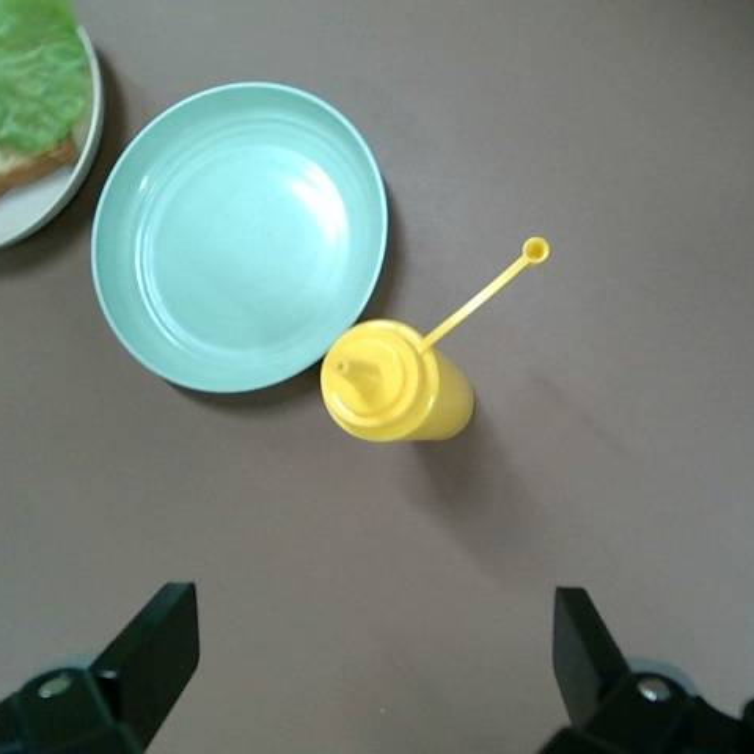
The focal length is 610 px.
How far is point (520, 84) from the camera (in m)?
0.383
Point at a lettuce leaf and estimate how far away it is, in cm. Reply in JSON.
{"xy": [3, 62], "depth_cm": 39.9}
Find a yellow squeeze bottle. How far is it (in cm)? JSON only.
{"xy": [391, 388], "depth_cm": 22.2}
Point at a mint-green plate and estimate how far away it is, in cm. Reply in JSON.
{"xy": [241, 220], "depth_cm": 40.2}
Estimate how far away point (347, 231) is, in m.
0.385
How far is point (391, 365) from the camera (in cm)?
22.2
